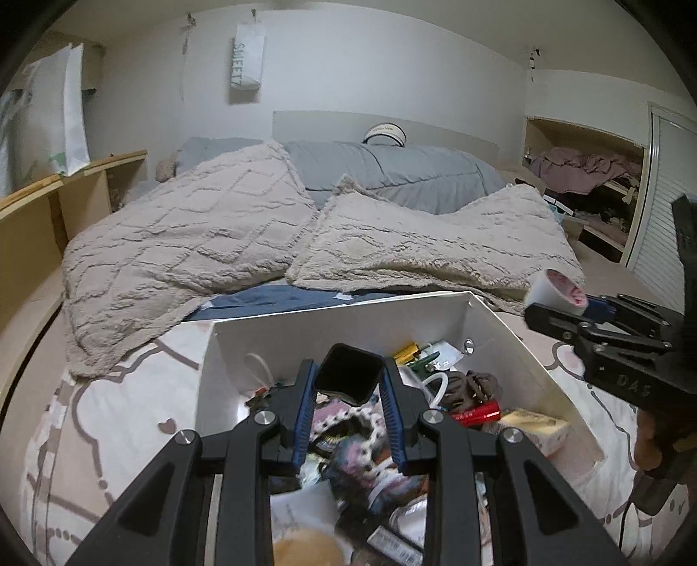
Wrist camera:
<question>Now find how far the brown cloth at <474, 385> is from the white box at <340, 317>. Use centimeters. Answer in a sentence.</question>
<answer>The straight-line distance between the white box at <340, 317> and the brown cloth at <474, 385> is 15.6 cm.</answer>
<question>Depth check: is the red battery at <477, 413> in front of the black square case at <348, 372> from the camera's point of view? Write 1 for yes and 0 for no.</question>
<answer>0</answer>
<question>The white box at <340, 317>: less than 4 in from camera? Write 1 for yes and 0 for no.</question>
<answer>0</answer>
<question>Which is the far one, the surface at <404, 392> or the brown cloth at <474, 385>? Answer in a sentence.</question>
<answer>Comparing the brown cloth at <474, 385> and the surface at <404, 392>, the more distant object is the brown cloth at <474, 385>.</answer>
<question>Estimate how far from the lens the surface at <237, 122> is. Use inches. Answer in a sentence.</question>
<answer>The surface at <237, 122> sits 32.7 in from the camera.</answer>
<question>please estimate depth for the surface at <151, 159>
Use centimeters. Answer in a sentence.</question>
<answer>The camera is separated from the surface at <151, 159> by 78.6 cm.</answer>
